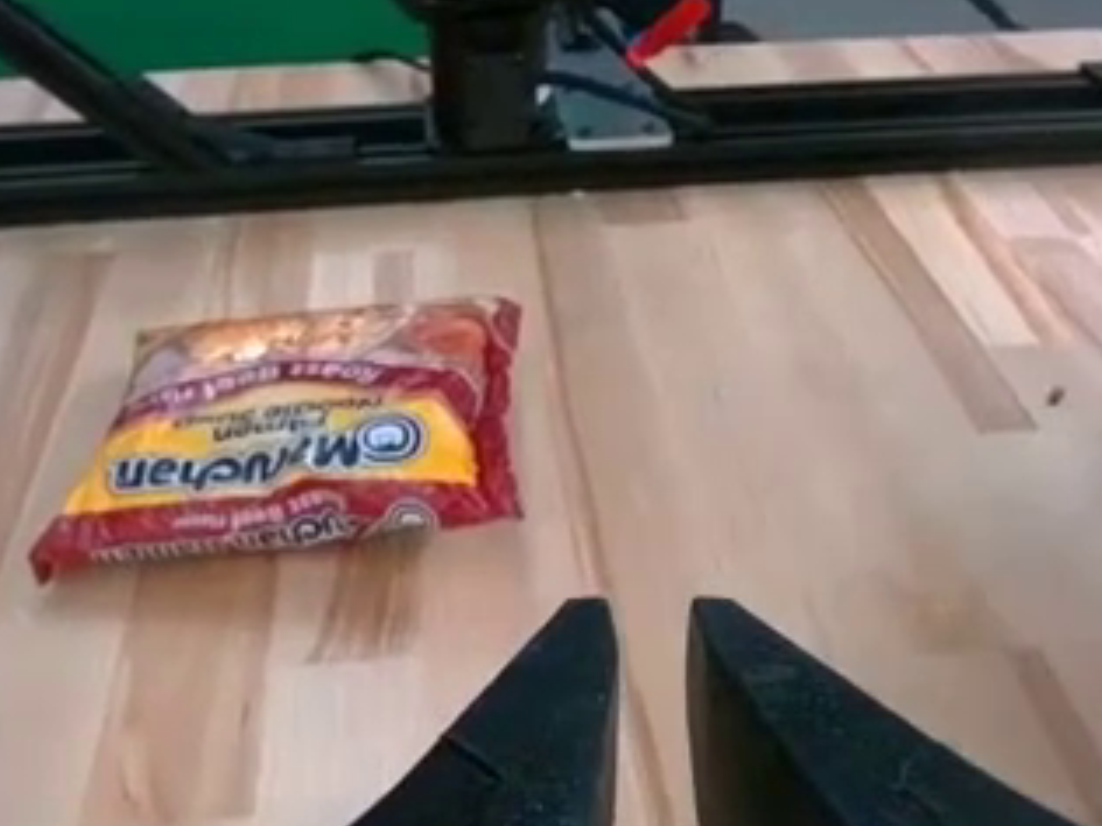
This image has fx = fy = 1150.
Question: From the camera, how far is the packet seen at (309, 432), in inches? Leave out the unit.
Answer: 13.8

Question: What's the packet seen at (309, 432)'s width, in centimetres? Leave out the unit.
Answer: 12.9

